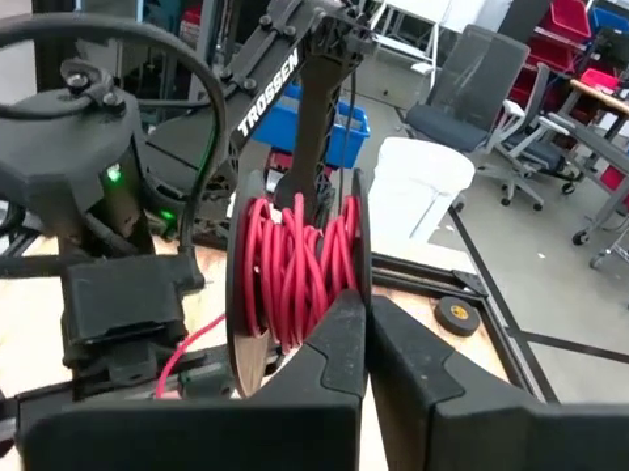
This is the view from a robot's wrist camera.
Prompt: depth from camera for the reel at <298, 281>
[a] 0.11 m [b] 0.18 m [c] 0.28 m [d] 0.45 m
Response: a

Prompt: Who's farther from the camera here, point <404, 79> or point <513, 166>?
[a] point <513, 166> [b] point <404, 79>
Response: b

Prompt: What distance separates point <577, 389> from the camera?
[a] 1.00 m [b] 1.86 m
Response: b

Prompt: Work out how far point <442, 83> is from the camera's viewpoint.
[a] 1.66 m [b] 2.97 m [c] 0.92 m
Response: b

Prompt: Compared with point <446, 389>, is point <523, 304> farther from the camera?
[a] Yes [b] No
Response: a

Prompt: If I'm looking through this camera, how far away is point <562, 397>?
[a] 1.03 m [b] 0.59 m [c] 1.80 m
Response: c

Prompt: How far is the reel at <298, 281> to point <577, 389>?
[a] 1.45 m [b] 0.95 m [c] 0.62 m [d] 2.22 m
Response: d

